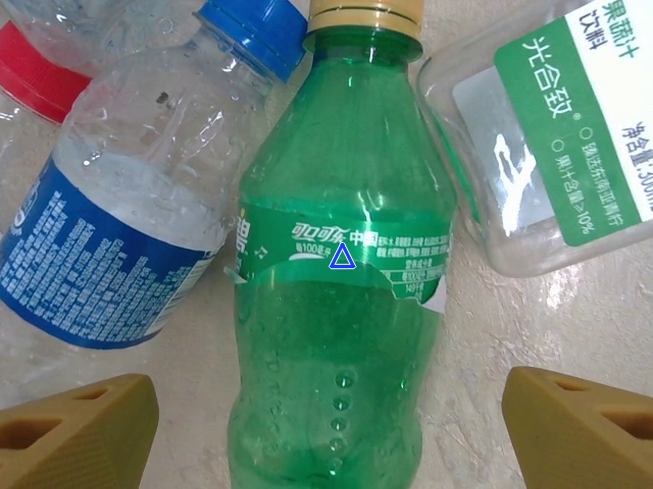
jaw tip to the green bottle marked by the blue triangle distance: 3.2 centimeters
